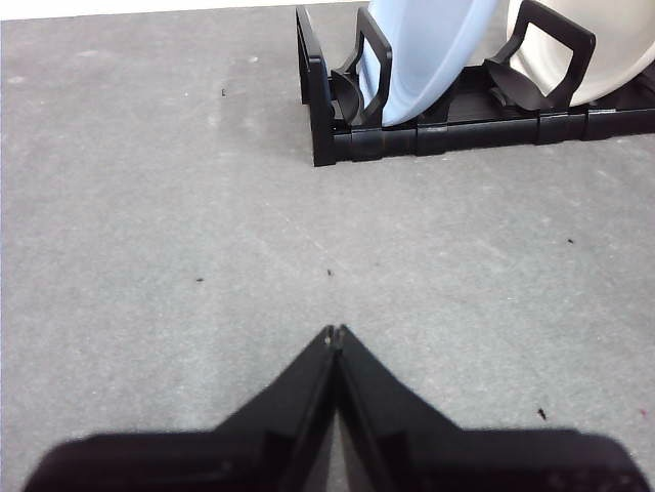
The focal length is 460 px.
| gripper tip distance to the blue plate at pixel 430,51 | 29 cm. |
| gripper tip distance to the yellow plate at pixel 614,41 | 36 cm. |
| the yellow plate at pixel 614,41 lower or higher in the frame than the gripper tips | Higher. |
